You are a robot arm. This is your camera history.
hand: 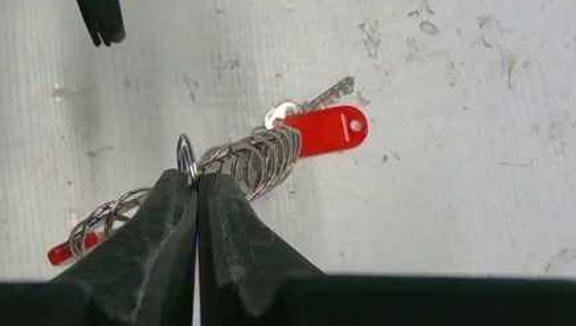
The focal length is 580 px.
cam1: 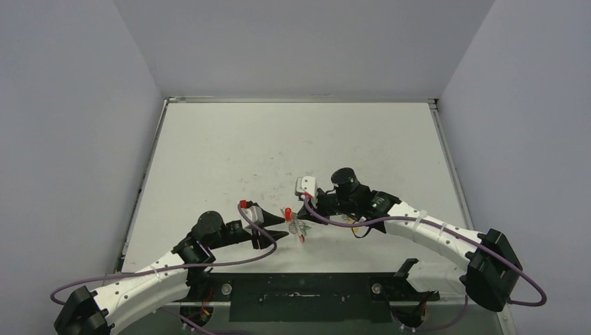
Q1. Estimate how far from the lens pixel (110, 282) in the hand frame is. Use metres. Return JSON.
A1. {"answer_m": 0.076}

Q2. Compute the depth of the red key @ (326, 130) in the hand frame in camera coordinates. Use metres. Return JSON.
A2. {"answer_m": 0.301}

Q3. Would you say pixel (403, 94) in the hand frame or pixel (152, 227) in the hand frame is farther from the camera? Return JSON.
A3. {"answer": "pixel (403, 94) in the hand frame"}

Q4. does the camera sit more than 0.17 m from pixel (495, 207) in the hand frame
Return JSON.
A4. {"answer": true}

